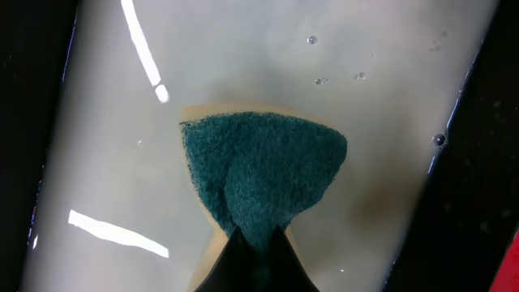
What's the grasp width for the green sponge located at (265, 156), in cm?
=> 4.8
